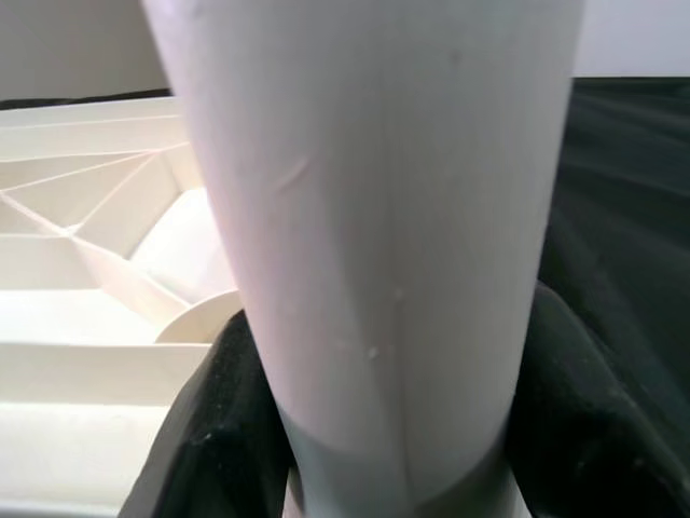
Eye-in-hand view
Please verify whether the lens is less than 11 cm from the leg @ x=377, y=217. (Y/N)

Y.

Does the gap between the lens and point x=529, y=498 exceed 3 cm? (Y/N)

Y.

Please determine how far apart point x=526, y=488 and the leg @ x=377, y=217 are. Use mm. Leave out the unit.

44

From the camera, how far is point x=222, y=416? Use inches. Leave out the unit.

2.2

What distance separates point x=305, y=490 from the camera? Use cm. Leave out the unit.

6.6

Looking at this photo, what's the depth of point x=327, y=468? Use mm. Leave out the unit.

61

